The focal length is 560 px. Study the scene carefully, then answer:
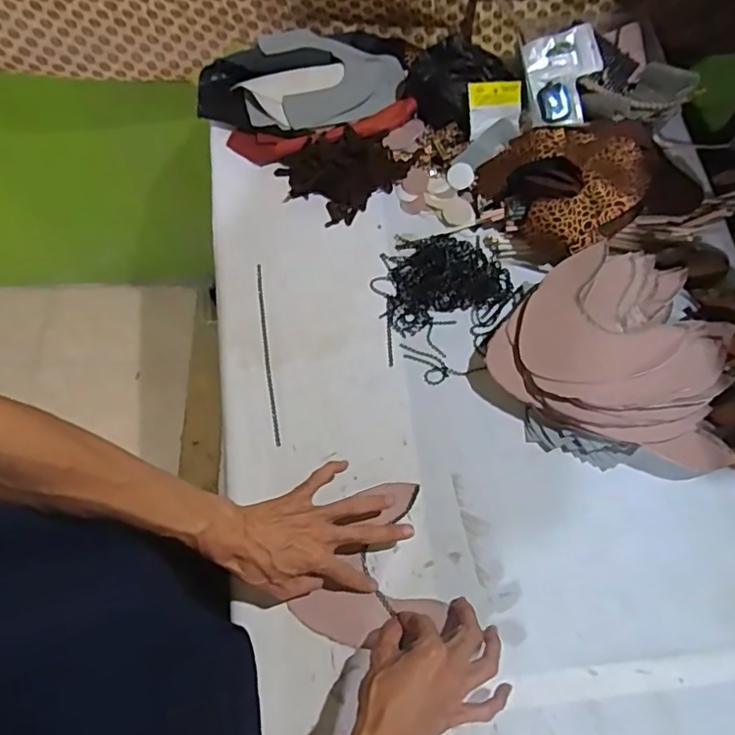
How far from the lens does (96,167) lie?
1.234 m

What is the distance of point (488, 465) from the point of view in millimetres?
646

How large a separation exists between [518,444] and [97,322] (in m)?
1.292

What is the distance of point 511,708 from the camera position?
553 mm

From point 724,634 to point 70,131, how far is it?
132.7 centimetres

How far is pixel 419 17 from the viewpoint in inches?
34.25

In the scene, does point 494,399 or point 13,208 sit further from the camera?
point 13,208

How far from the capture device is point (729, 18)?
0.845 meters

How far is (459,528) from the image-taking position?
619 millimetres

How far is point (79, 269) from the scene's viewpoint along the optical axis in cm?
161.8

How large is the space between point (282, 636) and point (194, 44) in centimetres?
86.6

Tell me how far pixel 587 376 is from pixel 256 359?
38.0 centimetres

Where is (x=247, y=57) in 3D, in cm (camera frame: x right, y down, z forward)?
(-17.1, -44.2, 80.1)

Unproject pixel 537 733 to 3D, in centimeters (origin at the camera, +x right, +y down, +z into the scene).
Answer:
(16.5, 35.6, 54.7)

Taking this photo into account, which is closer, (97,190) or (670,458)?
(670,458)

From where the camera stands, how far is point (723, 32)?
88.6 centimetres

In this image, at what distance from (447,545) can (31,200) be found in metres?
1.283

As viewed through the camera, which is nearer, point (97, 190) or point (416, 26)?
point (416, 26)

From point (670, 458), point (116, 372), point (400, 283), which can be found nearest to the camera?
point (670, 458)

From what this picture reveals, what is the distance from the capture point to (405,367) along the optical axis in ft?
2.248

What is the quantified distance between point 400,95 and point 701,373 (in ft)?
1.798

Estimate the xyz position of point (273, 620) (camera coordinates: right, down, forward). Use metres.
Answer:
(-0.096, 0.259, 0.574)

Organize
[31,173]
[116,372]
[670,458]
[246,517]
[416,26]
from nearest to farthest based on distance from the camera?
[246,517] < [670,458] < [416,26] < [31,173] < [116,372]
